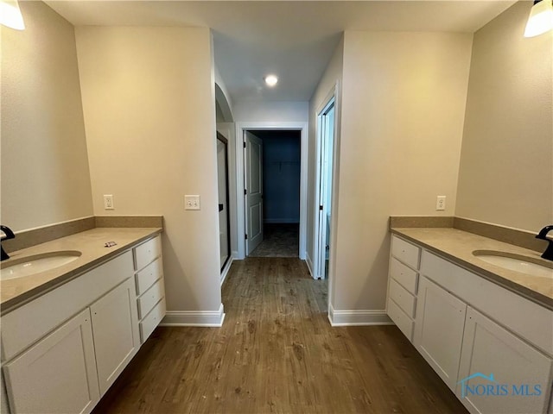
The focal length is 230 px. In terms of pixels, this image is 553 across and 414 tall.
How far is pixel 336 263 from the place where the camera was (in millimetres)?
1969

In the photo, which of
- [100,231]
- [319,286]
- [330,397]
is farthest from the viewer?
[319,286]

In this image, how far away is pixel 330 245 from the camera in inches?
83.3

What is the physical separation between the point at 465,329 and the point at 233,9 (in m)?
2.35

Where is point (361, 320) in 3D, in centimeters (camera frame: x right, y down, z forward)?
(77, 102, 203)

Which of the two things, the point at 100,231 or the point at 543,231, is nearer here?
the point at 543,231

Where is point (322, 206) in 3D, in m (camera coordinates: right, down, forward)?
(0.58, -0.01, 2.82)

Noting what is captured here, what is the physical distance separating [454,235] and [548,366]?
981 mm

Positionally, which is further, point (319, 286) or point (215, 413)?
point (319, 286)

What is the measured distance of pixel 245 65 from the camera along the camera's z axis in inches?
88.5

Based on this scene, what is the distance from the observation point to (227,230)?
3529 millimetres

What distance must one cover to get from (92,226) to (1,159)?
73 cm

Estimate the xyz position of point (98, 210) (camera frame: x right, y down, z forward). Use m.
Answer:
(-1.46, 0.02, 1.86)

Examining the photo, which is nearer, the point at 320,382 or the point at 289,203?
the point at 320,382

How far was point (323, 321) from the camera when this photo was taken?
2082 millimetres

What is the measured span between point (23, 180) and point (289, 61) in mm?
2208

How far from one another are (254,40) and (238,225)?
2.40 meters

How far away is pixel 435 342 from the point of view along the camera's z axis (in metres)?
1.37

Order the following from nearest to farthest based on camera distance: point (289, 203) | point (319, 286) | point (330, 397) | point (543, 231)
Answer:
point (543, 231), point (330, 397), point (319, 286), point (289, 203)

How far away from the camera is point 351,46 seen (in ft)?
5.67

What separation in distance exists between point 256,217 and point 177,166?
242 centimetres

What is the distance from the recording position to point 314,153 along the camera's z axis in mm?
2939

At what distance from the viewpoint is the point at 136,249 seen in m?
1.54
